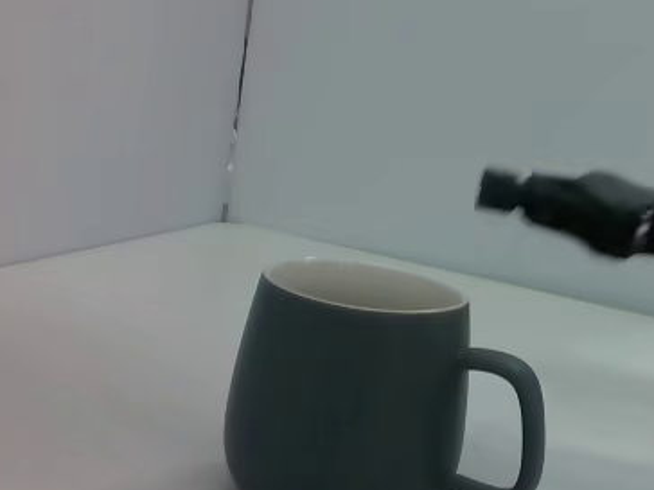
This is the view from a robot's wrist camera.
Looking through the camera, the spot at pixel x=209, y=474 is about 44.3 cm away.
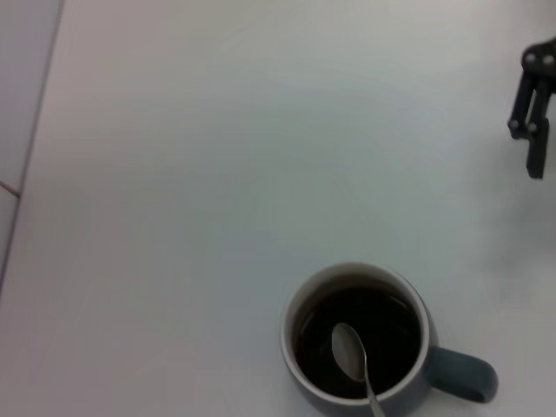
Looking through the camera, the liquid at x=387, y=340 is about 35.8 cm away.
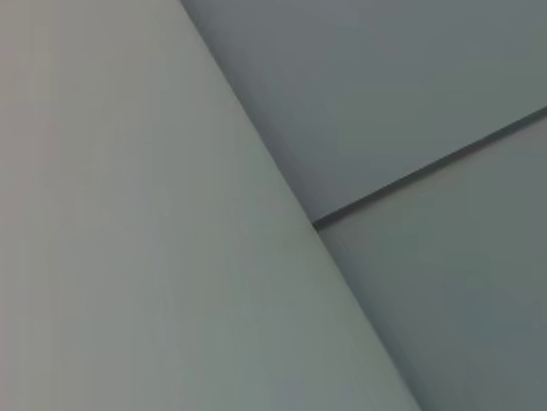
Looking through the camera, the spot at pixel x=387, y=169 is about 51.4 cm away.
